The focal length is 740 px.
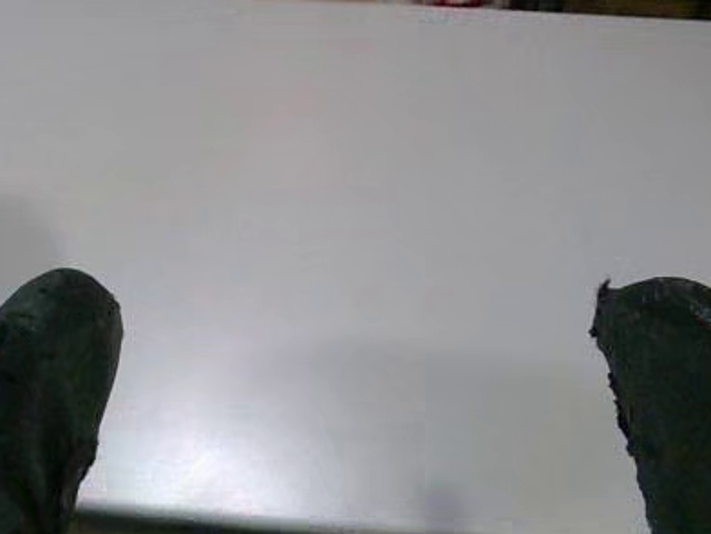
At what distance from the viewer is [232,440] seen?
274 millimetres

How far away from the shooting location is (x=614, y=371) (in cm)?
10.2

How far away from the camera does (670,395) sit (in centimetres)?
8.7

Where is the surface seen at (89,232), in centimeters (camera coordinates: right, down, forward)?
(-14.6, -1.9, 39.3)

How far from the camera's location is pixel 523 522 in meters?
0.254

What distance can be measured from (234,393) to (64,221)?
0.569 feet

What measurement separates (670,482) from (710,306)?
2.0cm

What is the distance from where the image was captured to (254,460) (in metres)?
0.268

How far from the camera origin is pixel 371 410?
289 millimetres

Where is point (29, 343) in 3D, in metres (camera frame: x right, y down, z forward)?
(-0.034, 0.008, 0.075)

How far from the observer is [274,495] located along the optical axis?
0.257m

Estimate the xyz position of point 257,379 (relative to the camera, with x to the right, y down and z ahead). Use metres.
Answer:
(-0.041, 0.046, 0.301)

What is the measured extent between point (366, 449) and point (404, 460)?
0.57 inches

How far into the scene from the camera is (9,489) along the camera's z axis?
0.066 meters

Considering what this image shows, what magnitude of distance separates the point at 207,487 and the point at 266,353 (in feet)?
0.232

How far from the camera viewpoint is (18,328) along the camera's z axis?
0.074 meters

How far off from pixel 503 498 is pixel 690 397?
19.0 cm
